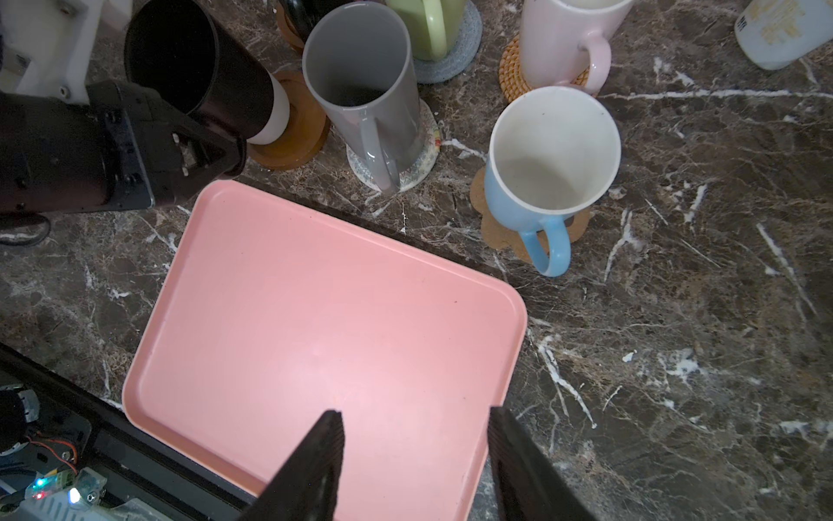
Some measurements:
the grey mug seen at (x=360, y=90) height off gripper centerline, wrist view: up by 4 in
jaw alignment to the brown disc coaster seen at (x=299, y=136): left by 5 in, up by 2 in
TCP lateral offset to the pink tray seen at (x=316, y=316): left by 4 in
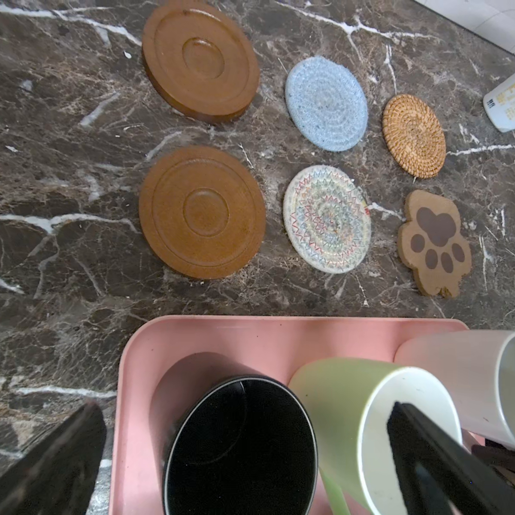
TCP lateral offset to the brown paw-shaped coaster seen at (x=434, y=243): right by 9 in
